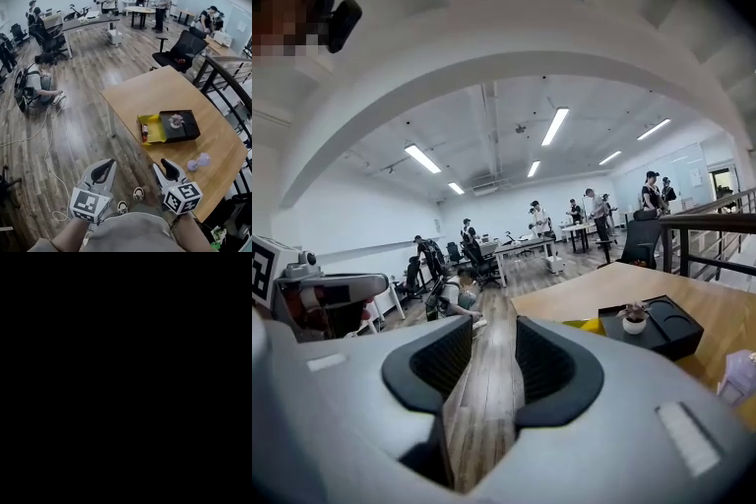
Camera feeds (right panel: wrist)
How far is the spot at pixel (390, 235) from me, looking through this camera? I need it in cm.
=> Looks like 319.2 centimetres.
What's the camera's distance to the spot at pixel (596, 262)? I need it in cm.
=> Roughly 312.2 centimetres.
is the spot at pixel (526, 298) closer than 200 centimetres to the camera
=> Yes
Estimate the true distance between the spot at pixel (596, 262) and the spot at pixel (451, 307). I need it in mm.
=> That's roughly 3116 millimetres.
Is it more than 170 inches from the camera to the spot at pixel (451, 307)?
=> No
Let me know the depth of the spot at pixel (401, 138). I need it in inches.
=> 84.0 inches, roughly.
